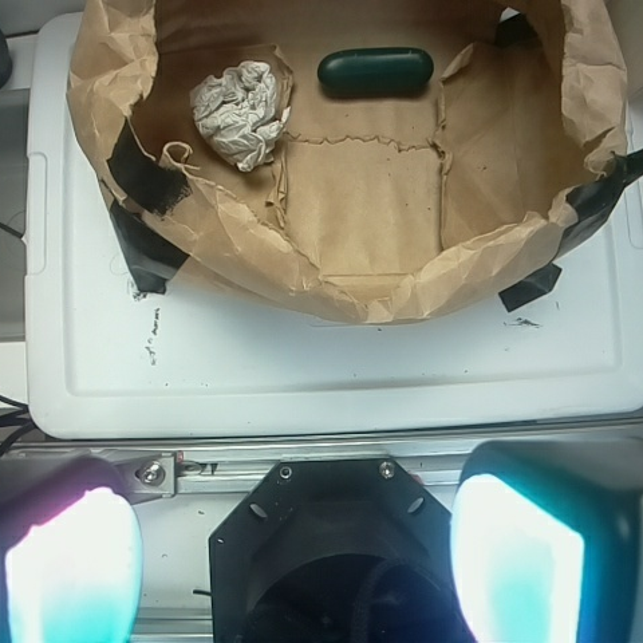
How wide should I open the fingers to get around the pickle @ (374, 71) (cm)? roughly 2.9 centimetres
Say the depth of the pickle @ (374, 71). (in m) roughly 0.277 metres
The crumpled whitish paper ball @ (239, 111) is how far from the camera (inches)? roughly 10.1 inches
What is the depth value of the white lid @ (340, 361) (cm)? roughly 28.2 centimetres
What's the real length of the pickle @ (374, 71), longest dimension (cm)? roughly 7.4 centimetres
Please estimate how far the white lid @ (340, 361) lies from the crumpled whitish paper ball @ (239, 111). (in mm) roughly 163 millimetres
